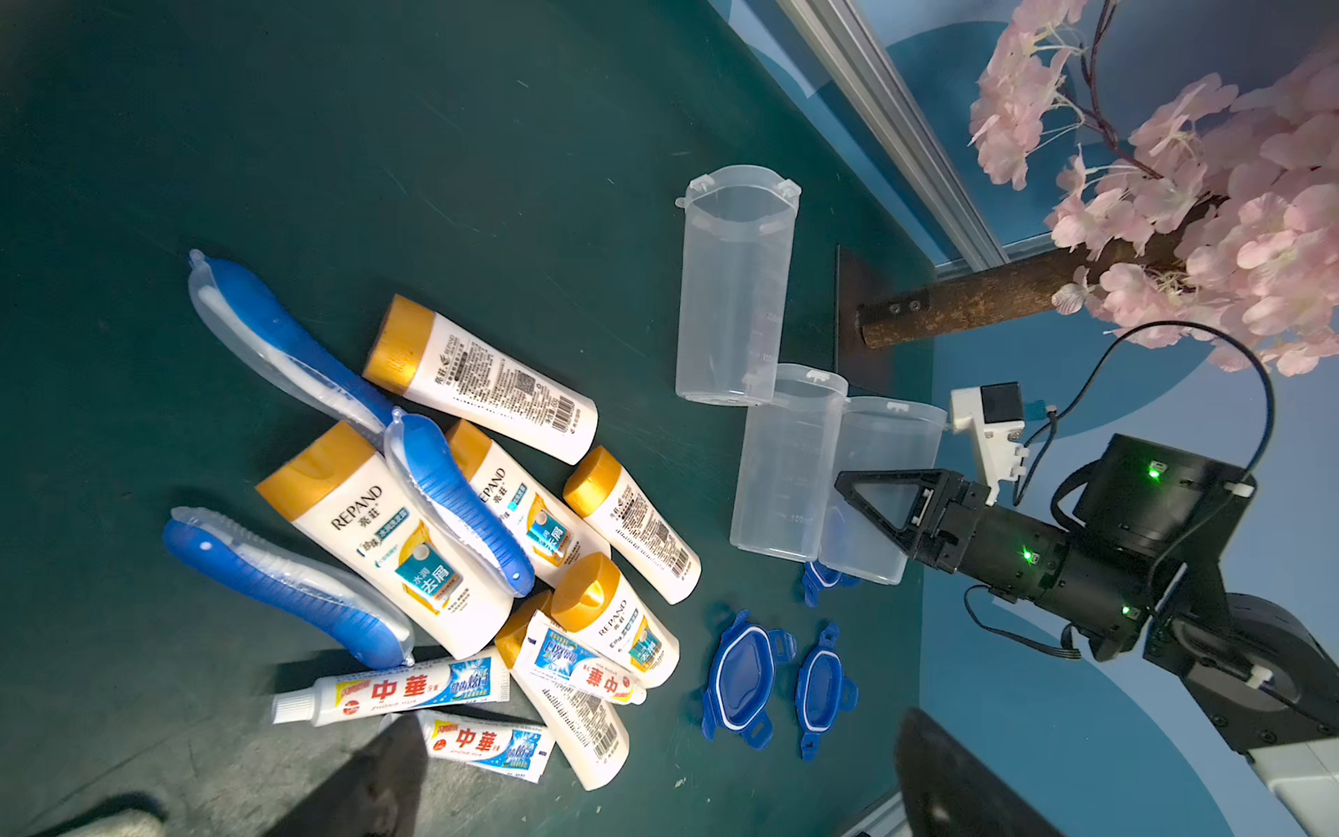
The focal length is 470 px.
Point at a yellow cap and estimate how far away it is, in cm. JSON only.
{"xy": [337, 455], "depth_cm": 20.1}
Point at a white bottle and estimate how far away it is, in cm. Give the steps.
Location: (429, 361)
Edges: (379, 336), (594, 433)
Size in the image = sqrt((594 - 379)^2 + (433 - 336)^2) = 236 px
Actual size ≈ 11.7 cm
Depth = focal length * actual size / size in the image = 470 * 11.7 / 236 = 23.3 cm
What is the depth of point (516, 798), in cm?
27.7
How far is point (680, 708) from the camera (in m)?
0.364
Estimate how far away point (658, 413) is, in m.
0.345
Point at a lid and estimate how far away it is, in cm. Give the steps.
Location: (593, 480)
Edges: (569, 506), (614, 458)
Size in the image = sqrt((614 - 569)^2 + (506 - 458)^2) = 66 px
Actual size ≈ 3.8 cm
Depth = focal length * actual size / size in the image = 470 * 3.8 / 66 = 27.1 cm
